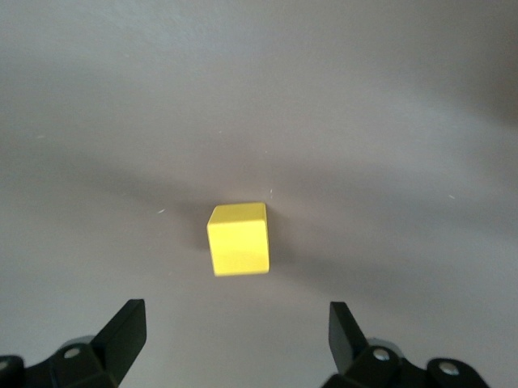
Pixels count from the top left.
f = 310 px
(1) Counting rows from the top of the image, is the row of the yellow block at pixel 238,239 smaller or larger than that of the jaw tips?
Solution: smaller
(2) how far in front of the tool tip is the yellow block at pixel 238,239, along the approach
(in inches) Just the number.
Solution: 4.1
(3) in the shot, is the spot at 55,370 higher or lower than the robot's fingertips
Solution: lower
